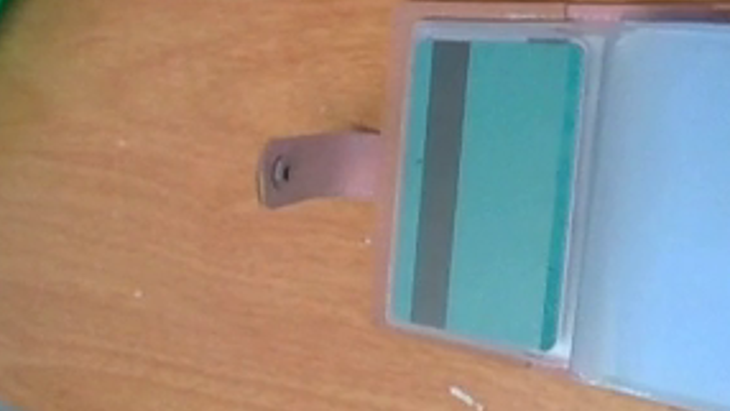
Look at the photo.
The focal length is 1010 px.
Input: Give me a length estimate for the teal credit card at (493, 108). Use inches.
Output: 3.4 in
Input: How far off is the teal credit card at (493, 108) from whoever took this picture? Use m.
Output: 0.287 m
